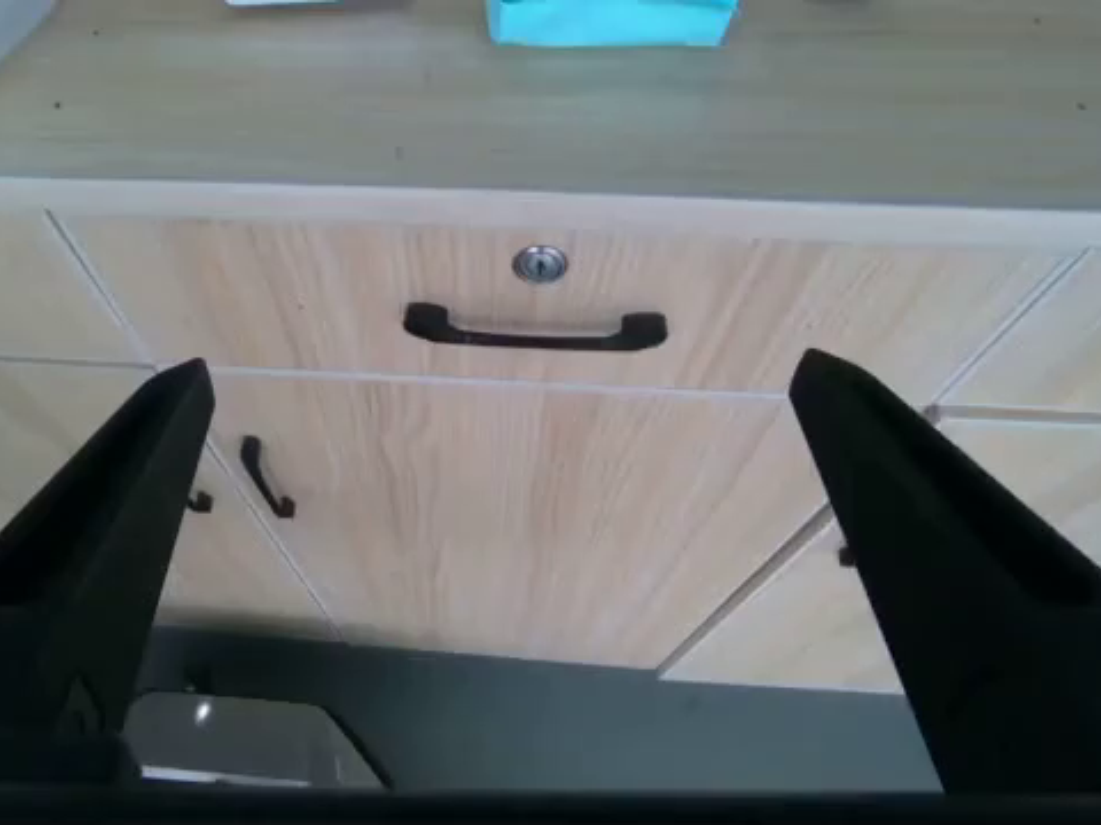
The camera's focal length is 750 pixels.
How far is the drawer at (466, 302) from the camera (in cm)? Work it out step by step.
Real size ≈ 42.4 cm
Edges: (108, 286), (999, 326)
Size in pixels = √((999 - 108)² + (326 - 286)²) = 892 px
Depth = focal length × real size / size in pixels = 750 × 42.4 / 892 = 35.7 cm
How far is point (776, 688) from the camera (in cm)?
107.4
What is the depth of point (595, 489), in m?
0.533
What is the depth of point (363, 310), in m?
0.370
